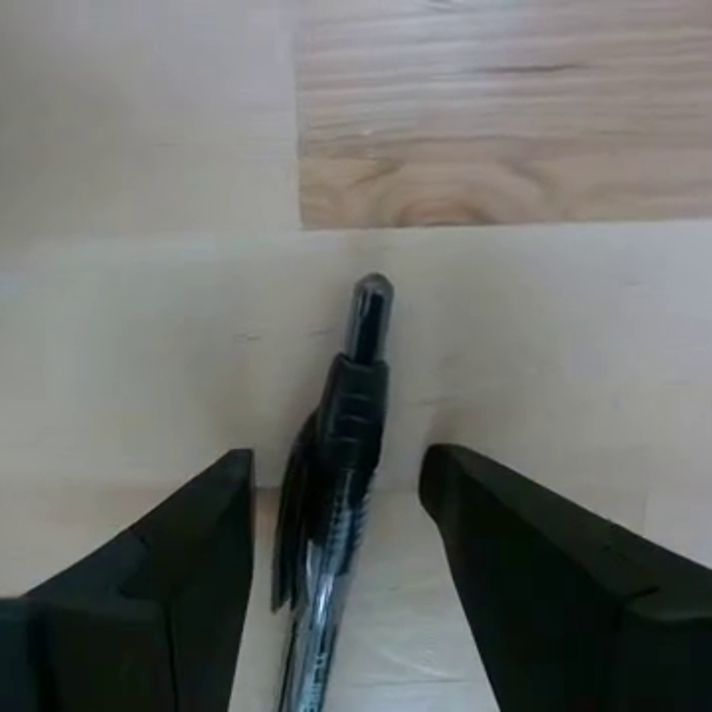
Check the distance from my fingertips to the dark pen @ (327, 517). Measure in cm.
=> 0.9
